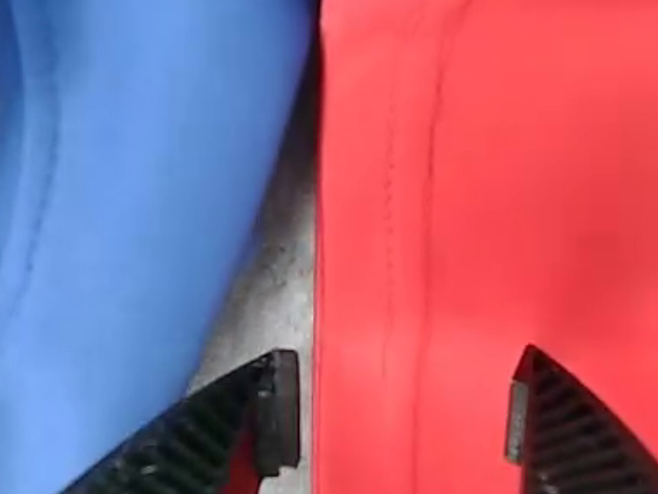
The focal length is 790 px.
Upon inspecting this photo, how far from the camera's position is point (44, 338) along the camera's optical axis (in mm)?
145

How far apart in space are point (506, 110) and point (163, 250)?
0.208 ft

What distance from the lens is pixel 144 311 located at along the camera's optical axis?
14.3 cm

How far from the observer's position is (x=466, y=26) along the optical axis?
0.403 feet

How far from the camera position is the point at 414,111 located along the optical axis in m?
0.129

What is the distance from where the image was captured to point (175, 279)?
141mm

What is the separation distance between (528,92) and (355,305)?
0.047 meters

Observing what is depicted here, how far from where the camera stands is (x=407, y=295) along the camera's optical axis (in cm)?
14.1

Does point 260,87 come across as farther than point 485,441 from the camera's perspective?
No

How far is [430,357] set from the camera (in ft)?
0.473

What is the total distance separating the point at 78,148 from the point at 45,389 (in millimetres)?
47

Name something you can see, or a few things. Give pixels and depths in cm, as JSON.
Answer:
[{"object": "crumpled blue shirt", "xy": [45, 167], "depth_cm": 13.4}]

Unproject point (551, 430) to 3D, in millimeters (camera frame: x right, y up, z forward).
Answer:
(29, -24, 103)

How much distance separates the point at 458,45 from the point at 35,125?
0.071m

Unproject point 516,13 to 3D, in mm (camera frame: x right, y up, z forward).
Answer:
(29, 36, 122)

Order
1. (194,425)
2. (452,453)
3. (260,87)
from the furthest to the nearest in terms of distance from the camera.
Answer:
(452,453)
(260,87)
(194,425)

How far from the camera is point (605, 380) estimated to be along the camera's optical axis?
0.149 metres
